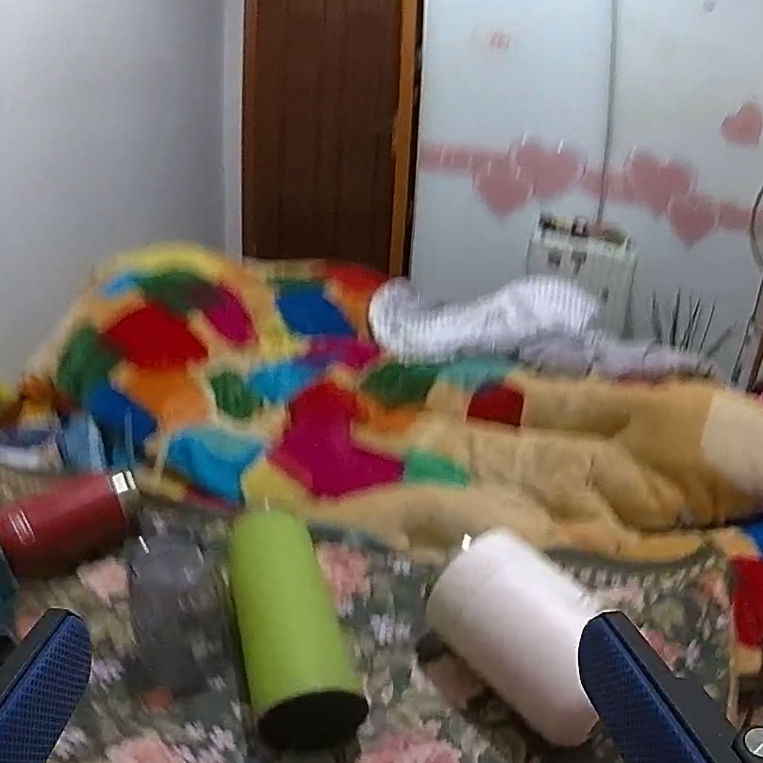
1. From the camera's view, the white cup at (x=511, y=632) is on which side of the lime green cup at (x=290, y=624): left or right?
Right.
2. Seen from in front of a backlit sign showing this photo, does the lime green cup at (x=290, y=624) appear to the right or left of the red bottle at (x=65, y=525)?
Right.
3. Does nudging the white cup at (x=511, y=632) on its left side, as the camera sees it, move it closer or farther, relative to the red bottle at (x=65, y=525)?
Farther.
